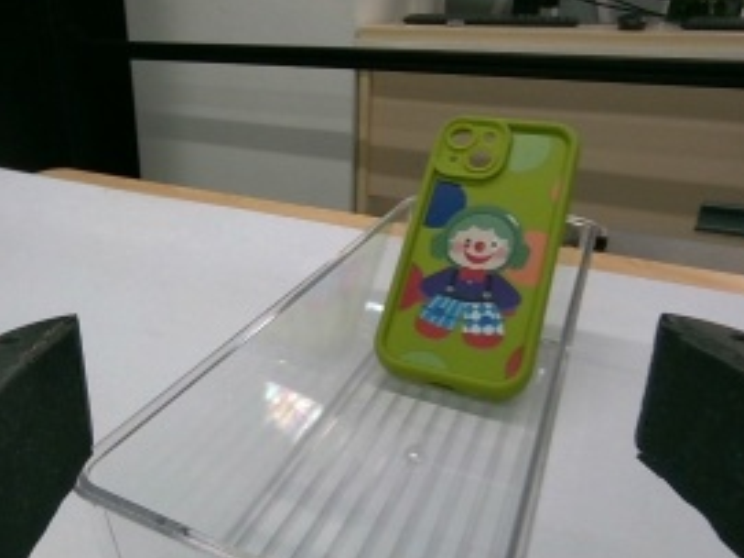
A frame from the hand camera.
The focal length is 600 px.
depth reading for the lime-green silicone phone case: 293 millimetres
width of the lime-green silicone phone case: 75 millimetres
